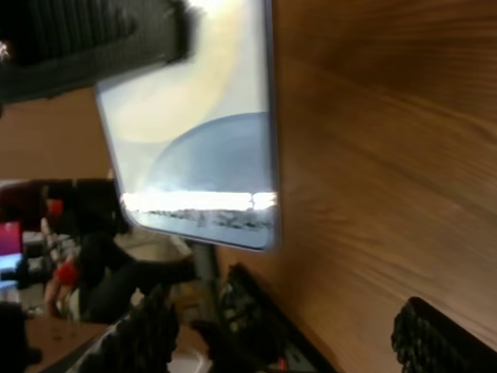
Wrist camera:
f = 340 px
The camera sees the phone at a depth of 118 mm.
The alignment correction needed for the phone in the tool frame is 38 mm to the left and 46 mm up.
